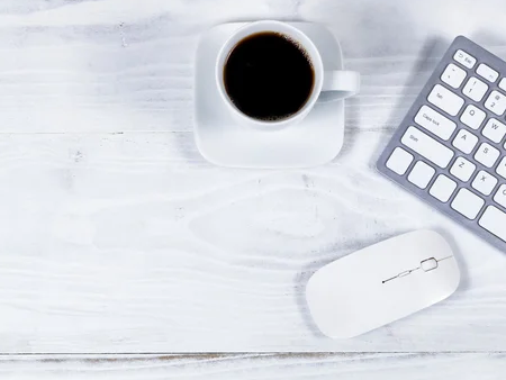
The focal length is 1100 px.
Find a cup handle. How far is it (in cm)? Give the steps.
Position in the image: (339, 86)
Opposite edges: (318, 97), (359, 75)
Size in pixels = sqrt((359 - 318)^2 + (97 - 75)^2) = 47 px
Physical size: about 3.0 cm
Depth = focal length * physical size / size in pixels = 1100 * 3.0 / 47 = 70.2 cm
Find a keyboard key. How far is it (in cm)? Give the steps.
Position in the image: (427, 146)
Opposite edges: (405, 133), (449, 161)
Size in pixels = sqrt((449 - 405)^2 + (161 - 133)^2) = 52 px
Physical size: about 3.7 cm
Depth = focal length * physical size / size in pixels = 1100 * 3.7 / 52 = 78.3 cm
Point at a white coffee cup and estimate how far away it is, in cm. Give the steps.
Position in the image: (321, 77)
Opposite edges: (217, 55), (358, 90)
Size in pixels = sqrt((358 - 217)^2 + (90 - 55)^2) = 145 px
Physical size: about 9.6 cm
Depth = focal length * physical size / size in pixels = 1100 * 9.6 / 145 = 72.8 cm
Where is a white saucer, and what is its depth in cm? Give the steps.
Position in the image: (264, 143)
Opposite edges: (195, 108), (343, 125)
Size in pixels = sqrt((343 - 195)^2 + (125 - 108)^2) = 149 px
Physical size: about 10.6 cm
Depth = focal length * physical size / size in pixels = 1100 * 10.6 / 149 = 78.3 cm
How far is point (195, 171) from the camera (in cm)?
79.7
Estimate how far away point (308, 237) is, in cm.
79.3
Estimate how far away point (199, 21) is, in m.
0.81
